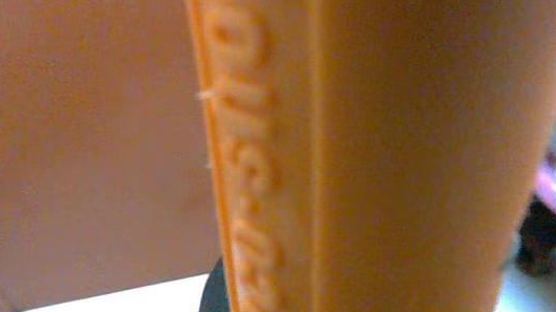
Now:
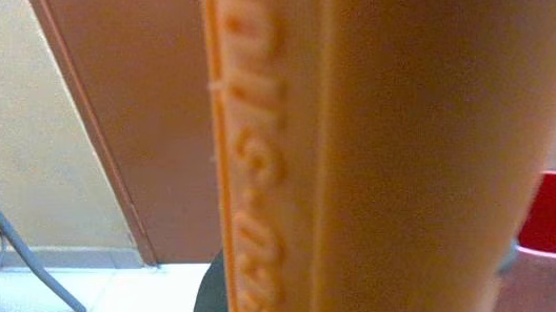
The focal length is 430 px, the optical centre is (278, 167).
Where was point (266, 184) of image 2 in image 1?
moved
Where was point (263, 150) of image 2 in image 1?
moved
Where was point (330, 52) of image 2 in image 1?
moved
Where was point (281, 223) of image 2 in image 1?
moved
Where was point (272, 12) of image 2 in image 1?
moved
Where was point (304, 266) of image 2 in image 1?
moved
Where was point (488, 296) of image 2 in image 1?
on the gripper
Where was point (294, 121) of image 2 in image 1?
moved
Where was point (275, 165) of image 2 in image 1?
moved
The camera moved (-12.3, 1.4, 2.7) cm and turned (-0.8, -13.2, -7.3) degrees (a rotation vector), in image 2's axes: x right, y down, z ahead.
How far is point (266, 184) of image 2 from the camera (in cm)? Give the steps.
Same point in image 1: it moved, so can't triangulate
Estimated depth ~ 6.0 cm
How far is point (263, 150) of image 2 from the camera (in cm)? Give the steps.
Same point in image 1: it moved, so can't triangulate
Estimated depth ~ 5.9 cm
